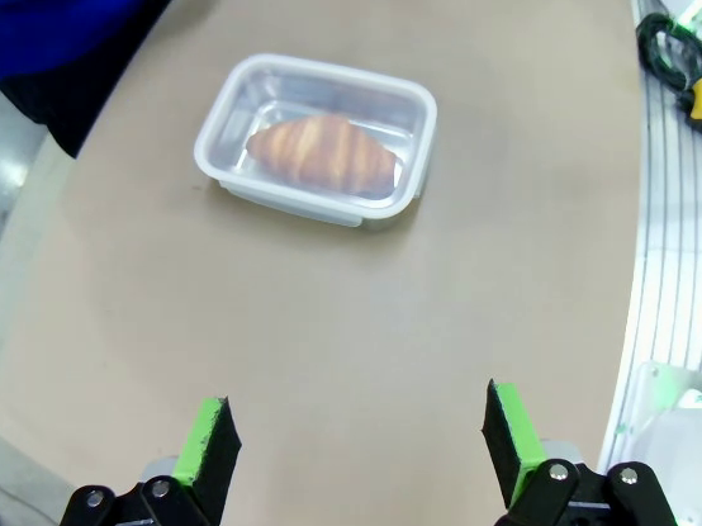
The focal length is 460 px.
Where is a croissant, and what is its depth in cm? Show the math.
Pixel: (326, 152)
Endpoints: (250, 139), (394, 163)
Size in pixels = √((394 − 250)² + (163 − 139)²) = 146 px
Physical size ≈ 13.6 cm
Distance = focal length × physical size / size in pixels = 460 × 13.6 / 146 = 42.8 cm
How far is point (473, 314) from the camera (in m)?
0.385
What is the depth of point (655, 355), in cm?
49.9
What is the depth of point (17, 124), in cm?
157.9
